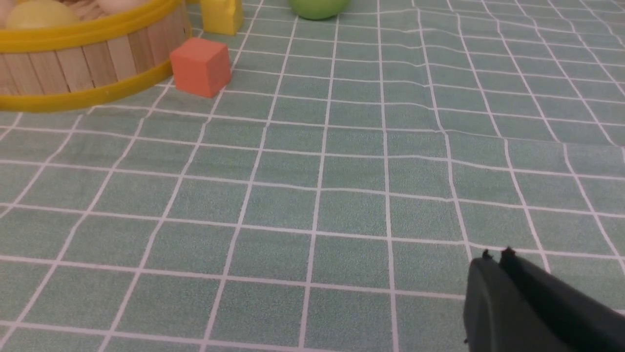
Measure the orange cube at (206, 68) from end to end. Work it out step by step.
Physical size ≈ 5.3 cm
Edge pixels: (171, 60), (231, 74)
Size in pixels = √((231 - 171)² + (74 - 60)²) = 62 px
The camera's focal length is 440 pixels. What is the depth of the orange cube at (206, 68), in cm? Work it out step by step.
Depth = focal length × physical size / size in pixels = 440 × 5.3 / 62 = 37.6 cm
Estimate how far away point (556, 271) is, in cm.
25.5
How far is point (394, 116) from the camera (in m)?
0.371
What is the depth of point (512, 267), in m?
0.101
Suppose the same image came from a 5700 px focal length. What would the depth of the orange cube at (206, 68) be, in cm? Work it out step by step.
Depth = focal length × physical size / size in pixels = 5700 × 5.3 / 62 = 487.3 cm
